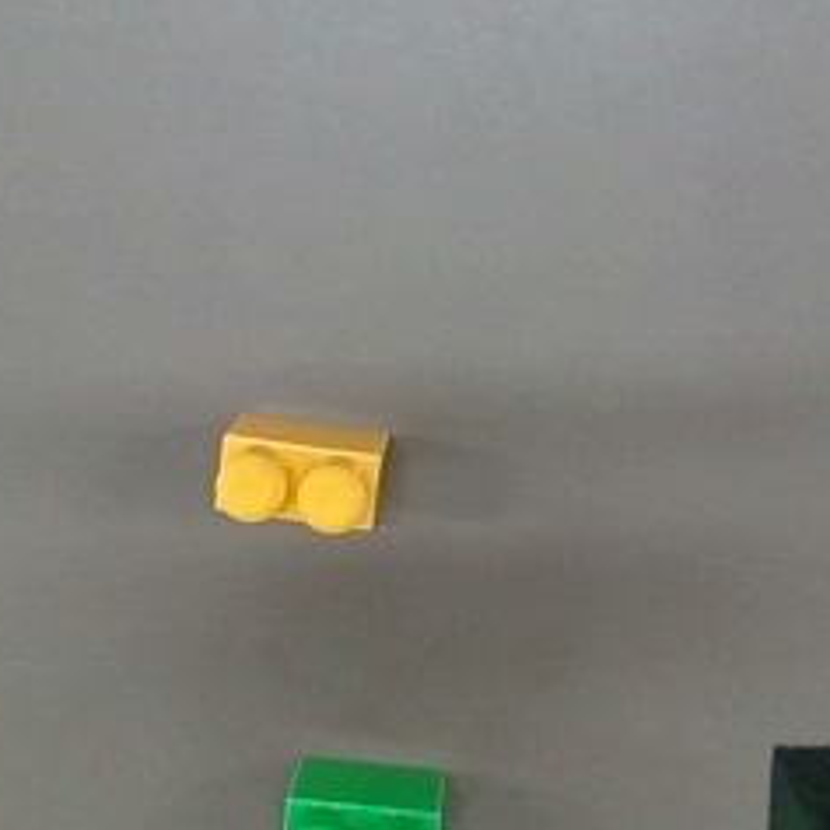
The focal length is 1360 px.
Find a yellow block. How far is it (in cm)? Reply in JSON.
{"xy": [285, 471], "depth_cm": 52.4}
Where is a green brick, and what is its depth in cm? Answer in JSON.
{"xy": [362, 821], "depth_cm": 54.3}
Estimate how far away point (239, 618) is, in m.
0.57
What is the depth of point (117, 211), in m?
0.56
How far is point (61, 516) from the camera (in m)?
0.57
